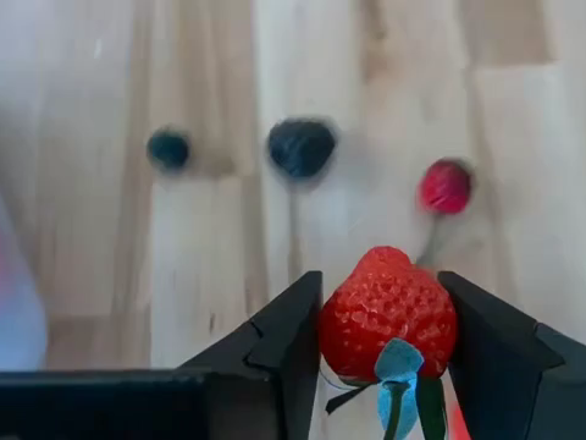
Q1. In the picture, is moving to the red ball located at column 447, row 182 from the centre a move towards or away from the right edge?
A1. towards

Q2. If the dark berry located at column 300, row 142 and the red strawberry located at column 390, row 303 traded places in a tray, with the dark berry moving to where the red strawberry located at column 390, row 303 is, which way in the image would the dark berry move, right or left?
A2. right

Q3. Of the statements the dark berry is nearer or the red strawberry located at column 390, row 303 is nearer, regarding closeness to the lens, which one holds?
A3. the red strawberry is nearer

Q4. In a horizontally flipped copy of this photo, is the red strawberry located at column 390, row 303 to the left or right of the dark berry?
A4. left

